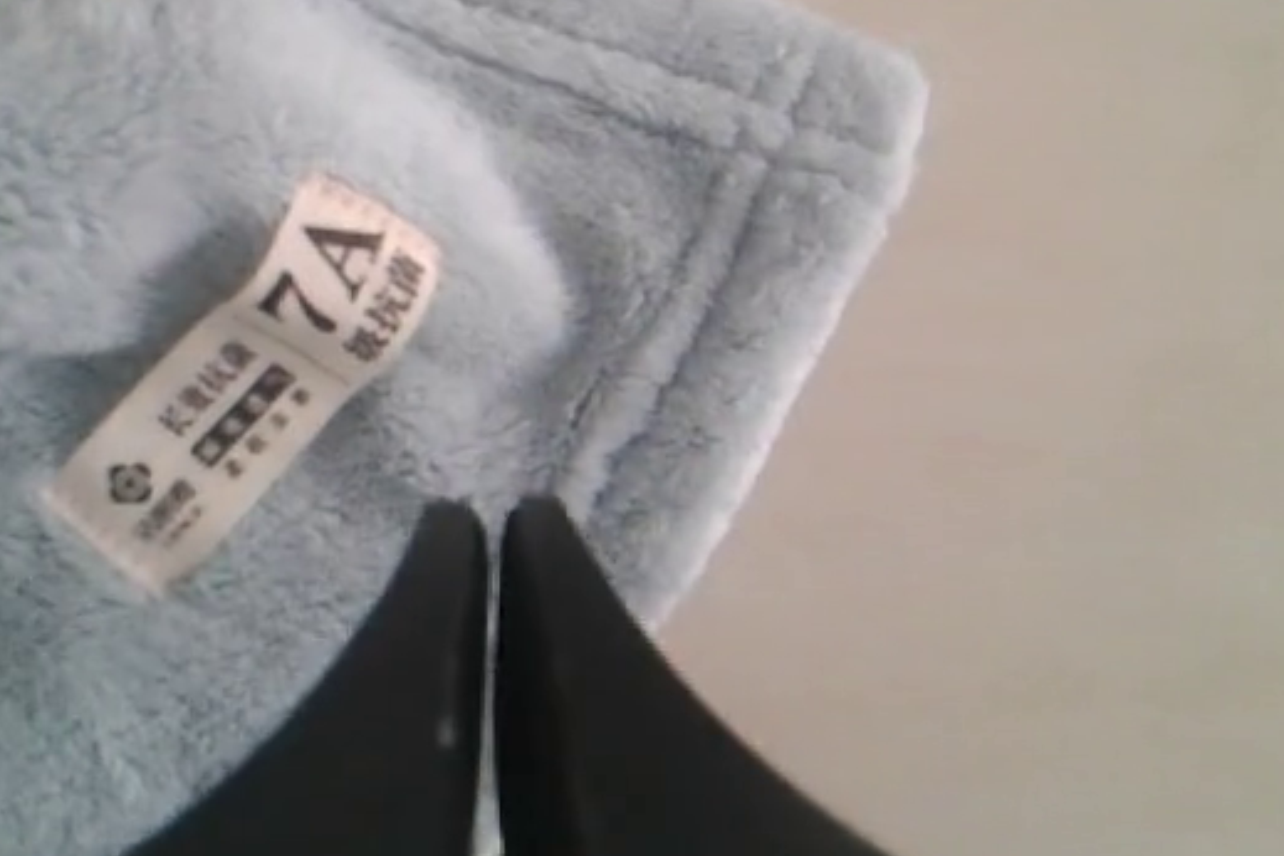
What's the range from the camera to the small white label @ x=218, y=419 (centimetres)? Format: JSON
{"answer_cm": 15}
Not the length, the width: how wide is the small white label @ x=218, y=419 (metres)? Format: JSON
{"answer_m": 0.02}
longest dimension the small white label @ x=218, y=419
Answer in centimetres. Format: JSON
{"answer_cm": 5}
